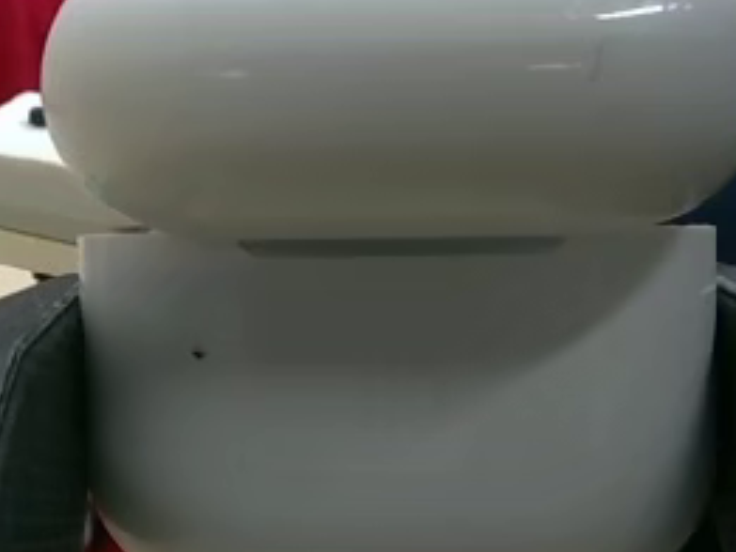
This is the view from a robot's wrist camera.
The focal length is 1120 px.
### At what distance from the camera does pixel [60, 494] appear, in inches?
3.2 in

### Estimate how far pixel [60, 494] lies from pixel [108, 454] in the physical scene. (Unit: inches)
0.3 in

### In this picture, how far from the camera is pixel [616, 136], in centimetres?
7.5 cm

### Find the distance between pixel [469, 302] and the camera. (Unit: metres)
0.085 m

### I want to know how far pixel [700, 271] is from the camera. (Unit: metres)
0.089 m

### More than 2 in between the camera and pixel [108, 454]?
yes

